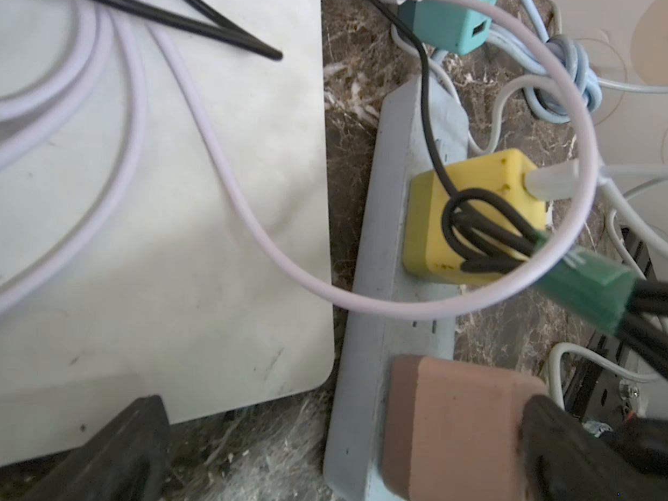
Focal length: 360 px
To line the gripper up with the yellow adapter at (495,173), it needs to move 5 centimeters to the right.
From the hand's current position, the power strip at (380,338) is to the right.
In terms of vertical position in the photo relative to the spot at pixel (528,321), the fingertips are further down.
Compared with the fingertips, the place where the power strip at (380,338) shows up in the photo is higher.
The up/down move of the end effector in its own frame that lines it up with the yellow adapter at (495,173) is 4 centimeters up.
